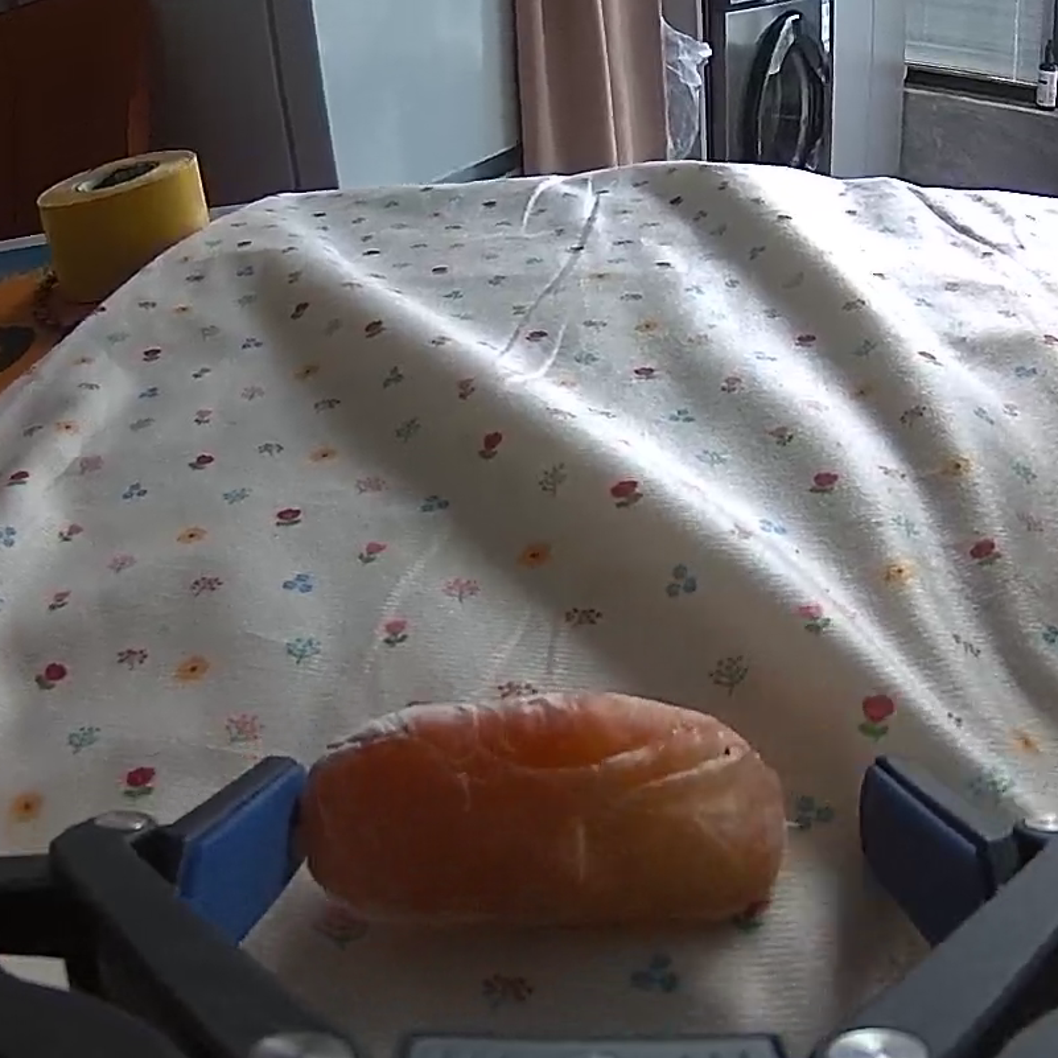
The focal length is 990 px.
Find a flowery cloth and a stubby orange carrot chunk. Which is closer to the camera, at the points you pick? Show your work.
Flowery cloth: pixel (810, 461), depth ≈ 24.6 cm
Stubby orange carrot chunk: pixel (575, 807), depth ≈ 12.8 cm
Comparison: 12.8 < 24.6
Answer: stubby orange carrot chunk
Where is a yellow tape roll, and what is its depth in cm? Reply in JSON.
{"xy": [112, 217], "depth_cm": 38.3}
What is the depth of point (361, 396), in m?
0.29
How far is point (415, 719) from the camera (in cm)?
14.0
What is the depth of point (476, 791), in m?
0.13
